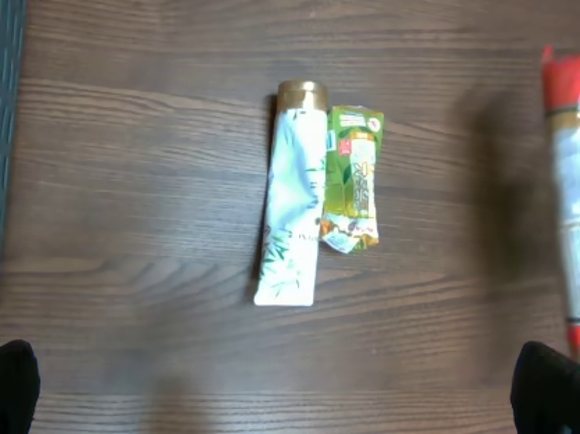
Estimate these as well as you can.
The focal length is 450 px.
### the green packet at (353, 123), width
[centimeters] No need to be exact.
4 centimeters

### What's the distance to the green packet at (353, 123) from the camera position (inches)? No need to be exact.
17 inches

